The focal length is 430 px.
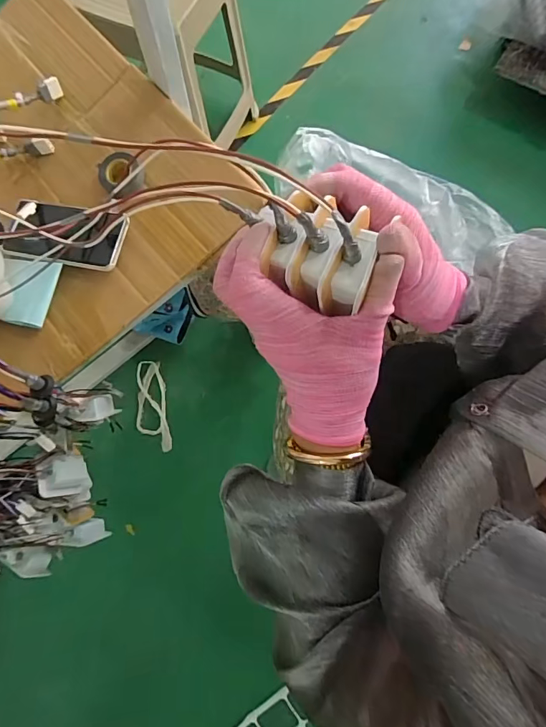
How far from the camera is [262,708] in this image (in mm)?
920

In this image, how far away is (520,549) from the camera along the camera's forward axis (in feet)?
0.510

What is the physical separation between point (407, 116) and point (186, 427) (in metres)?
1.134

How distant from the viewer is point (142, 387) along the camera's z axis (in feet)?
3.626

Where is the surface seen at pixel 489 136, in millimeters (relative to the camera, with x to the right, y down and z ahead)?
(641, -678, 1286)

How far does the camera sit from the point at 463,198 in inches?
39.61

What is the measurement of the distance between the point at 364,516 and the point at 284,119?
1.290 m

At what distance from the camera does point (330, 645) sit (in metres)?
0.304

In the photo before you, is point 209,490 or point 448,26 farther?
point 448,26

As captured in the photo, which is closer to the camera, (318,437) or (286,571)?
(318,437)

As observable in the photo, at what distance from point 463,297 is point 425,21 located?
1515mm

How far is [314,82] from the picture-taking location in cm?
127.9

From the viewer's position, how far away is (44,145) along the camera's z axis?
552 mm

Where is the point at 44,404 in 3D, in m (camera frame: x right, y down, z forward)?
(-0.262, 0.046, 0.475)

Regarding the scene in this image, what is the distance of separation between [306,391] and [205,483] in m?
0.769

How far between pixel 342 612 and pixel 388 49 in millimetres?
1575

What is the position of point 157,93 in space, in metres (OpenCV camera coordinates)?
(-0.154, -0.357, 0.542)

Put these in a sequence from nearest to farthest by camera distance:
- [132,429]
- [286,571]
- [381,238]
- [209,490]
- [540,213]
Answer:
[381,238] → [286,571] → [209,490] → [132,429] → [540,213]

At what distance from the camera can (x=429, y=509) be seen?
23.4cm

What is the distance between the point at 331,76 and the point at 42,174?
108.4 cm

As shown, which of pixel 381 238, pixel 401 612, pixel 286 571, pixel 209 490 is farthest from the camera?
pixel 209 490

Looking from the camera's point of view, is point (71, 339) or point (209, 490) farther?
point (209, 490)

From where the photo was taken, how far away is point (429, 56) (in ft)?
4.329
